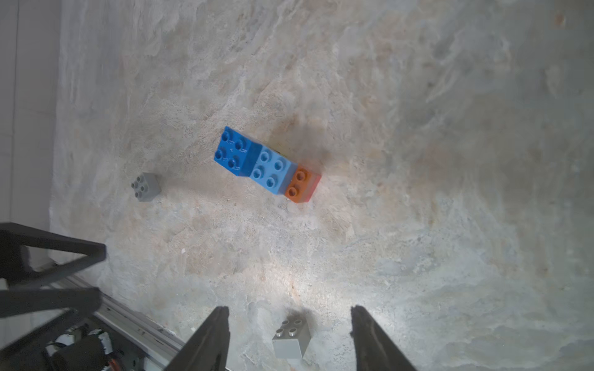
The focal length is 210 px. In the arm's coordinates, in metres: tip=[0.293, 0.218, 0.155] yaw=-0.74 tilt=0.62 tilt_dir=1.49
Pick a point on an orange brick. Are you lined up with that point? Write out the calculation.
Orange brick: pixel (306, 179)
Spot straight below the gripper: (342, 247)
Error right in the image ≈ -0.028 m
Error up in the image ≈ 0.066 m
Image right, in the arm's axes = (cos(yaw), sin(yaw)) = (cos(-0.74), sin(-0.74)) = (0.738, -0.674)
Image up, in the arm's axes = (-sin(yaw), cos(yaw)) = (0.674, 0.738)
Move = error right × image right + error up × image up = -0.028 × (0.738, -0.674) + 0.066 × (0.674, 0.738) = (0.024, 0.068) m
Target = tip + move = (0.293, 0.218) + (0.024, 0.068) = (0.317, 0.286) m
Distance to move = √(0.024² + 0.068²) = 0.072 m
Lined up (within 0.02 m)? 0.072 ≥ 0.02, so no
